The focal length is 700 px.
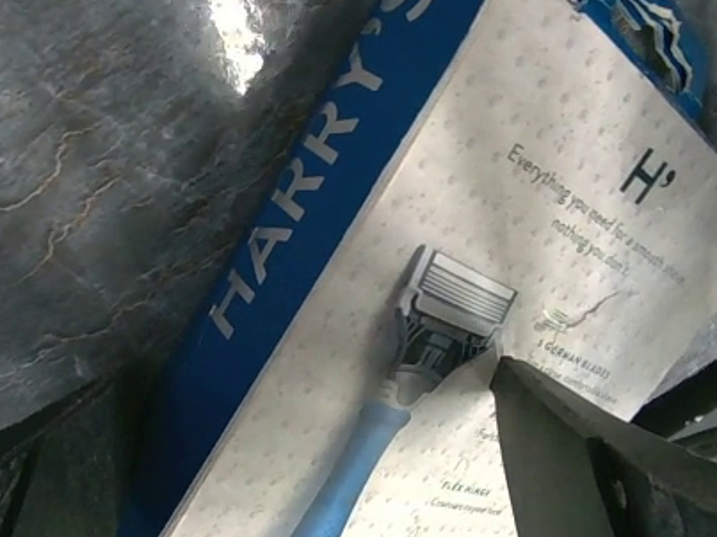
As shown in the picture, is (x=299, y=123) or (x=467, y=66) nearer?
(x=467, y=66)

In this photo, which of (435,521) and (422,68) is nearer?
(422,68)

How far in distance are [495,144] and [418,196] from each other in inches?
0.66

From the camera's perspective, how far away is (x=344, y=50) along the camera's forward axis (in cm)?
14.0

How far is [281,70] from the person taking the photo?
0.446 feet

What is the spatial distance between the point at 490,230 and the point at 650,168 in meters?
0.039

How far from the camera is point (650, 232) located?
0.155 metres

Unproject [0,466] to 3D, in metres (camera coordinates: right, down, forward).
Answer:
(-0.046, 0.025, 0.086)

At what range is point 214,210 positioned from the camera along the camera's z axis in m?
0.142

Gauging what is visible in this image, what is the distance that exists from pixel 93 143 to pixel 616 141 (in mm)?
99

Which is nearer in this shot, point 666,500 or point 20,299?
point 666,500

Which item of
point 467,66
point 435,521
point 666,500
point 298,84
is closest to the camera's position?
point 666,500

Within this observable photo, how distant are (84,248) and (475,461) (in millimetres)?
100

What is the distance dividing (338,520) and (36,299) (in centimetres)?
7.7

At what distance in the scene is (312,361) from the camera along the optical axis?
0.130 metres

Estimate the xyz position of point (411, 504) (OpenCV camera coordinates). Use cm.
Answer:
(1.2, 5.4, 16.0)

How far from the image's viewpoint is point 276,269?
5.28 inches

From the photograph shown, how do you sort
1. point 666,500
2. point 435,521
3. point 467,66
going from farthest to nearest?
point 435,521 → point 467,66 → point 666,500

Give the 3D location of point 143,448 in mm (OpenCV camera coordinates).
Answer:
(-46, 39, 147)

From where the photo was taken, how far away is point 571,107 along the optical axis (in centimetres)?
13.0

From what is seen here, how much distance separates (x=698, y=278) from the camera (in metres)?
0.171

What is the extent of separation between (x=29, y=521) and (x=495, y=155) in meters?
0.095

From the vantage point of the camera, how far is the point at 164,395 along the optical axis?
0.148m
